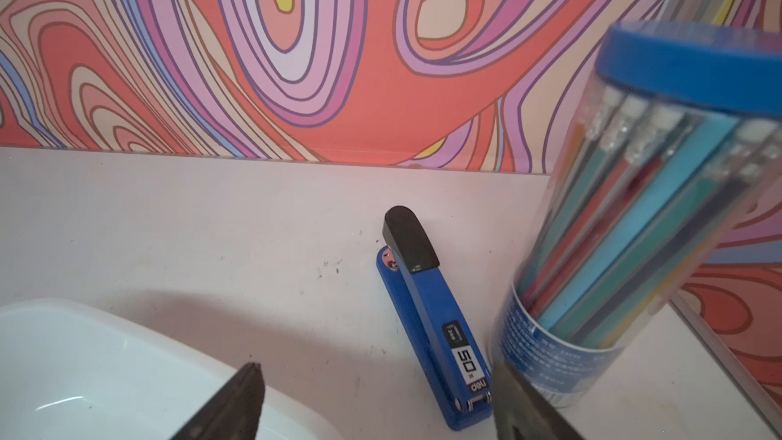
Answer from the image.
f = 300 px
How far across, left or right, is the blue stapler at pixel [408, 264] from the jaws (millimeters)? 20 mm to the right
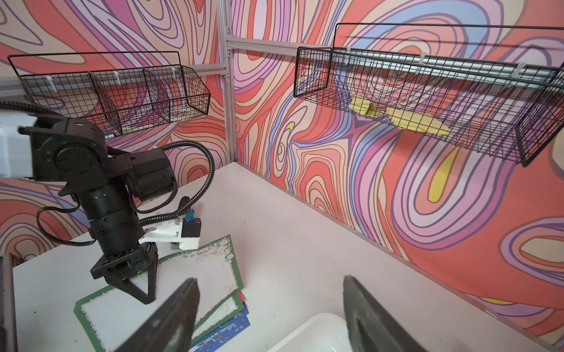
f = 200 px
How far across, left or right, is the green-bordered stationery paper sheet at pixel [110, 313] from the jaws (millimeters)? 255 mm to the left
